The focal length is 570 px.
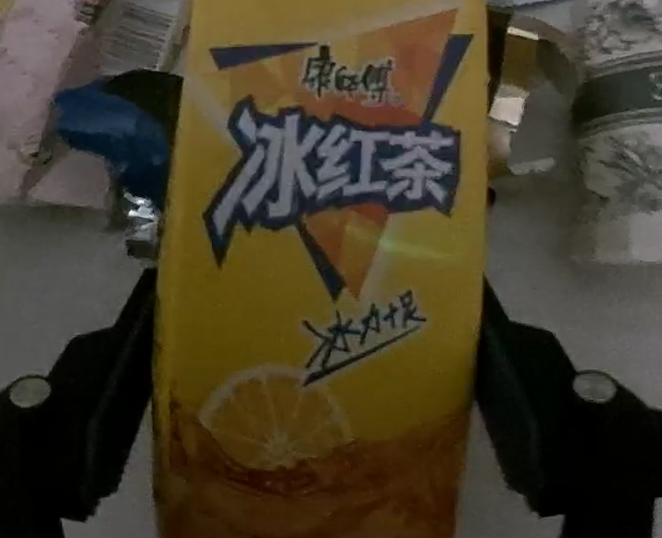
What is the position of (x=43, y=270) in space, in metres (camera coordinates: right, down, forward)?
(-0.107, 0.005, 0.196)

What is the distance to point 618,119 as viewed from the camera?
0.13 metres

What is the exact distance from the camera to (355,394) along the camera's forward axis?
0.308ft

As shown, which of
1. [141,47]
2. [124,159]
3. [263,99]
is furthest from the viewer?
[141,47]

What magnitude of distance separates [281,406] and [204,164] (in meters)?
0.04

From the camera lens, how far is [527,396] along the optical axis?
0.274ft

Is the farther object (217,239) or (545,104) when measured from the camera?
(545,104)

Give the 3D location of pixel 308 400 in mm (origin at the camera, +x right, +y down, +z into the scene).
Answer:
(-3, 22, 92)

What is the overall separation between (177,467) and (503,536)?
4.69 inches

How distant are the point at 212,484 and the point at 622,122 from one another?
12.2cm

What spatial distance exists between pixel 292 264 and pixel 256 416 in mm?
25

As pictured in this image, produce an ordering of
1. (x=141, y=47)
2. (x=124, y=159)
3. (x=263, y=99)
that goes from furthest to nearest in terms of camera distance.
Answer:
(x=141, y=47)
(x=124, y=159)
(x=263, y=99)

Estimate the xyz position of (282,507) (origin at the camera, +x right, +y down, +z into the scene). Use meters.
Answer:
(-0.008, 0.041, 0.091)

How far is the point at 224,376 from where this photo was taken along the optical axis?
3.46 inches

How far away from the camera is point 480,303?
0.325 feet

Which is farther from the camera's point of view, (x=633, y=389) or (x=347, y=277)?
(x=633, y=389)

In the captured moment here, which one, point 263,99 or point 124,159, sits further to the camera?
point 124,159

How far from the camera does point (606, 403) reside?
78 millimetres

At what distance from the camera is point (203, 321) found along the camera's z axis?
86mm

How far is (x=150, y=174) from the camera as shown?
0.456 ft

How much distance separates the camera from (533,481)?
2.87 inches

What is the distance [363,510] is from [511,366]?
3.6 cm
